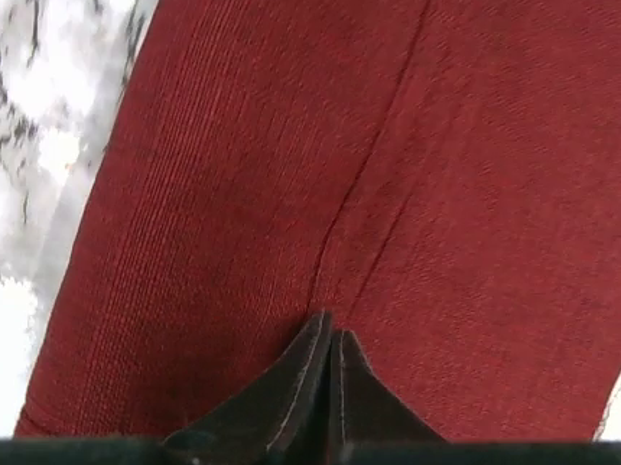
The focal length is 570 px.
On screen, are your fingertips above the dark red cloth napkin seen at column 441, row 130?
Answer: no
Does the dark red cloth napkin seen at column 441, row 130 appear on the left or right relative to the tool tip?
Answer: right
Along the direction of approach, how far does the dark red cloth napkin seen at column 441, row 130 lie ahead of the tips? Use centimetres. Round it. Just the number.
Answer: 5
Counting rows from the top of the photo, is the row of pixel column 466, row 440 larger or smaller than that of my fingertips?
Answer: larger
